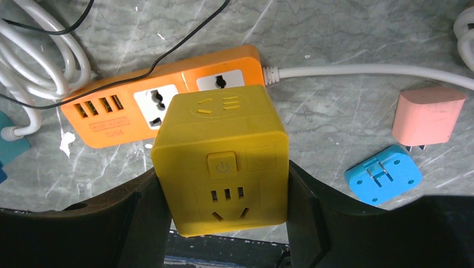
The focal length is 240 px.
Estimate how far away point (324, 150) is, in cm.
24.8
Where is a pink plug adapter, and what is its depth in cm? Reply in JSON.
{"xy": [430, 106], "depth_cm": 19.0}
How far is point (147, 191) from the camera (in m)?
0.096
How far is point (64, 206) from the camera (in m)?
0.297
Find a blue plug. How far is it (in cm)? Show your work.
Pixel: (385, 175)
Opposite edges: (353, 192), (413, 161)
Apparent size = √((413 − 353)² + (192 − 161)²) = 68 px
Real size ≈ 6.5 cm
Depth = focal length × real size ÷ apparent size = 240 × 6.5 ÷ 68 = 22.9 cm
